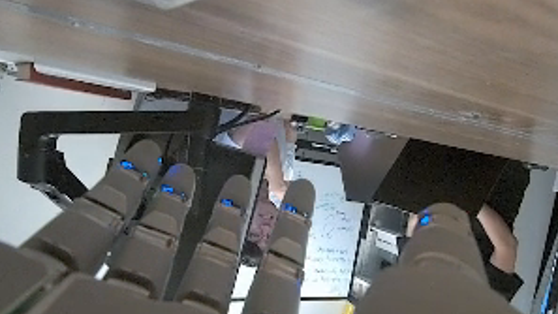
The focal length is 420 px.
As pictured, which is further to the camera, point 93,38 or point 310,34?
point 93,38

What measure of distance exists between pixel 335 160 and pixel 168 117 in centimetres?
204.1

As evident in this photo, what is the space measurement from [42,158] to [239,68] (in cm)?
42.5

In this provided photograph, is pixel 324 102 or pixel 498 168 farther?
pixel 498 168

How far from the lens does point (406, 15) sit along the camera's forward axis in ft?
0.522

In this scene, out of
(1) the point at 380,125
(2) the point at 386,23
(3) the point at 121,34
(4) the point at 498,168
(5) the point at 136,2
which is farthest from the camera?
(4) the point at 498,168

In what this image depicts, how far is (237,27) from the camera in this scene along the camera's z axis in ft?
0.690

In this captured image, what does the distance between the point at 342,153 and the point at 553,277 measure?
4.829 ft

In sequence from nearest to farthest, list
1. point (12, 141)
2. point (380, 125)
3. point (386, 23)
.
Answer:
1. point (386, 23)
2. point (380, 125)
3. point (12, 141)

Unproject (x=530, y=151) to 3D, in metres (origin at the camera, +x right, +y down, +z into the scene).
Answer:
(0.369, -0.006, 0.615)

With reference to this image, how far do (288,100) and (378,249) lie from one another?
8.153ft

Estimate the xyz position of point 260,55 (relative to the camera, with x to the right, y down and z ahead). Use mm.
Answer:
(-12, -57, 266)

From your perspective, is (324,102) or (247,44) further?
(324,102)

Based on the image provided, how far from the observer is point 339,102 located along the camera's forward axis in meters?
0.427

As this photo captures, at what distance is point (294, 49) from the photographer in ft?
0.774

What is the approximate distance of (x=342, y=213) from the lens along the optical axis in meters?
2.688

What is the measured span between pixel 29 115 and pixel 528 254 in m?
2.204

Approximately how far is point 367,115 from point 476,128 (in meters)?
0.121

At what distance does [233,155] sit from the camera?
30.49 inches

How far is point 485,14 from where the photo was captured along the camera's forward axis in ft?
0.476

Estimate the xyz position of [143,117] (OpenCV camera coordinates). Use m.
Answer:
(-0.197, -0.051, 0.614)

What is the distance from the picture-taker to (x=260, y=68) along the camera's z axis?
30.9cm

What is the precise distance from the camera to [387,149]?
1.193 meters
